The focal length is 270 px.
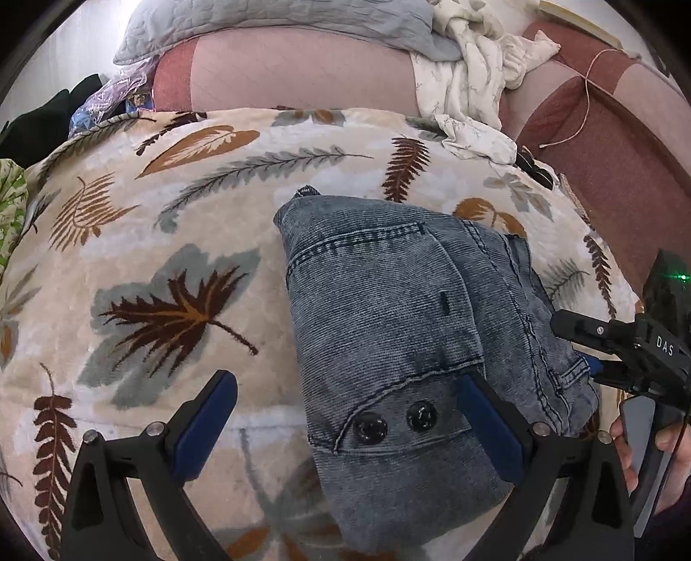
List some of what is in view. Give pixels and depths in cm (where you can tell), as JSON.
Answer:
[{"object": "grey-blue denim pants", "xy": [388, 327], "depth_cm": 11.9}, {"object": "crumpled white cloth", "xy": [471, 83]}, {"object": "leaf-print blanket", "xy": [172, 242], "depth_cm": 19.4}, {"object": "grey quilt", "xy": [276, 17]}]

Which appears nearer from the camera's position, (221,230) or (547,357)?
(547,357)

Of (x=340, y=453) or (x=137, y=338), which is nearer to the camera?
(x=340, y=453)

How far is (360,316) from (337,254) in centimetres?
3.8

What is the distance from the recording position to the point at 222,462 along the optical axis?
120 mm

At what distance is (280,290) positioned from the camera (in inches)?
7.50

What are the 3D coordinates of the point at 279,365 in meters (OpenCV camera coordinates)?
(-0.041, 0.043, 0.161)

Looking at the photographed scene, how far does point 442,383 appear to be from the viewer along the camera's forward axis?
4.25 inches

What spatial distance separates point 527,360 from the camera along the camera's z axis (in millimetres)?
116

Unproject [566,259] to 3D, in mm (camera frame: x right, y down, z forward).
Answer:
(338, -58, 295)

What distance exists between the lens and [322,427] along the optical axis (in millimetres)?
111

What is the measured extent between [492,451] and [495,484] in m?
0.05

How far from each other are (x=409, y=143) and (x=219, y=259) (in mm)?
353

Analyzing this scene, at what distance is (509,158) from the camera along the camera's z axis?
39.9cm

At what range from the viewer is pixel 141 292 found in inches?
6.46

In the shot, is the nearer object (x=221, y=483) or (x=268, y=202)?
(x=221, y=483)

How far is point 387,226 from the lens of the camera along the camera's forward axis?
150 mm

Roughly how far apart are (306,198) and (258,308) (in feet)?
0.27
